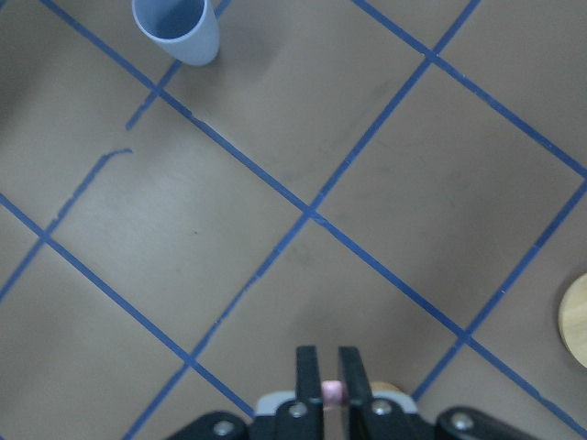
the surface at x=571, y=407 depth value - 50.1 cm
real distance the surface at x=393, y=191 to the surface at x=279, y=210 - 14.2 cm
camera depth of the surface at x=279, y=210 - 52.9 cm
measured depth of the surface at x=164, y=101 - 54.1 cm
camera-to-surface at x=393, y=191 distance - 51.9 cm
